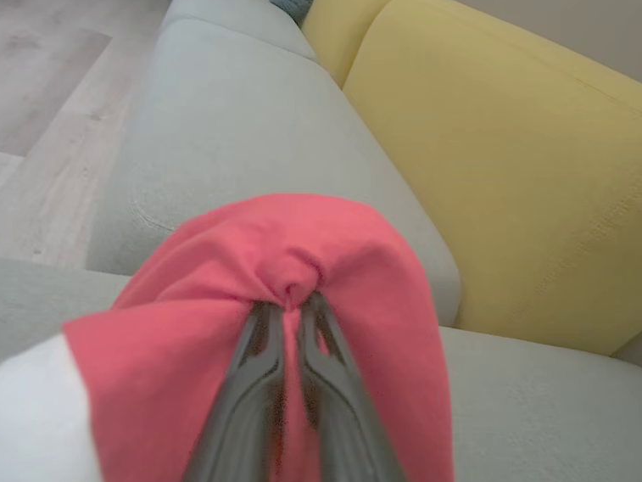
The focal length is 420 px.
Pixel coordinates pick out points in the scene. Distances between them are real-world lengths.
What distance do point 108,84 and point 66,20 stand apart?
71.2cm

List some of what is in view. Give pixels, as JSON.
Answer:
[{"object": "cloth", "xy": [272, 249]}]

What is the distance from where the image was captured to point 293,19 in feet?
6.855

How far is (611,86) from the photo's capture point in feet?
2.166

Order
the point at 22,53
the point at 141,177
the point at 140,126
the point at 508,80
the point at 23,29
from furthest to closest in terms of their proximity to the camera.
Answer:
the point at 23,29, the point at 22,53, the point at 508,80, the point at 140,126, the point at 141,177

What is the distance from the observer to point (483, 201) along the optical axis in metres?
0.754

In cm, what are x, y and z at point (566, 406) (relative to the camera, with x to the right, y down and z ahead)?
(26.7, 18.0, 45.5)

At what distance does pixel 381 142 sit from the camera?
114.1cm

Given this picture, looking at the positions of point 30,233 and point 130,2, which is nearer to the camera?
point 30,233

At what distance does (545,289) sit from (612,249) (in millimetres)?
101

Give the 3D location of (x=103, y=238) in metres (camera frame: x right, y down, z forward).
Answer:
(-0.277, -0.004, 0.511)

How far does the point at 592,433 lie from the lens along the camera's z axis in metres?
0.429

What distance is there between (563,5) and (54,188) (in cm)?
135.7

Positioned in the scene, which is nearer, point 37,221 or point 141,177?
point 141,177

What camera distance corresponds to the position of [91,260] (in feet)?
1.710

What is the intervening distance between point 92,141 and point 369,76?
0.847 m

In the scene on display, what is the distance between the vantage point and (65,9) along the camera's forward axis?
198.5cm

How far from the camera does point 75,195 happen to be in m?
0.962
